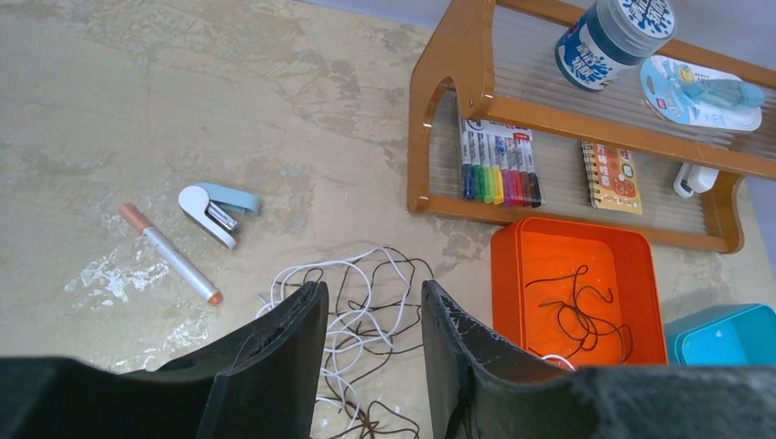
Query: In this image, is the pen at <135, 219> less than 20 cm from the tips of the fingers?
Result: no
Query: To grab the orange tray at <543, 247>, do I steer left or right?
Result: right
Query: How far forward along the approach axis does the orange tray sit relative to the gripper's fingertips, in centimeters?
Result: roughly 22.6 cm
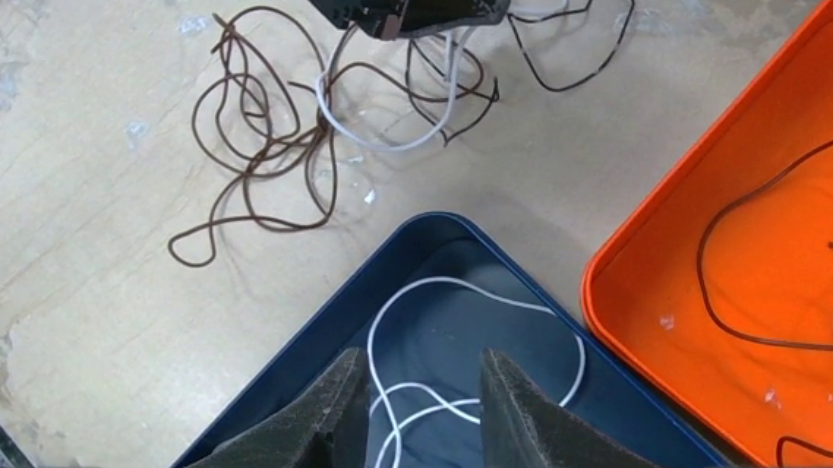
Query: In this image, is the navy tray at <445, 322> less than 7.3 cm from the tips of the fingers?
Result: no
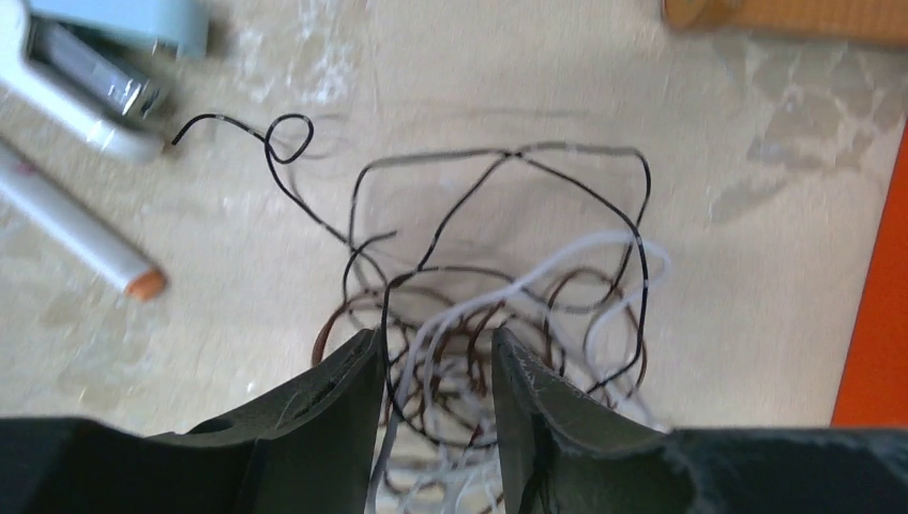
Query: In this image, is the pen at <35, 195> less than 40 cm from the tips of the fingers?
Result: yes
